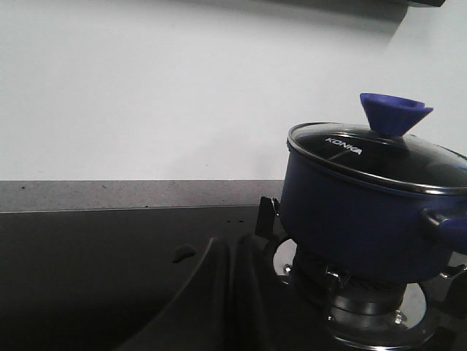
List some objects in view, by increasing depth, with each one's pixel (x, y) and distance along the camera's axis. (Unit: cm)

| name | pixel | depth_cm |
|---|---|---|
| gas stove | [226, 278] | 8.9 |
| blue cooking pot | [381, 202] | 26.0 |

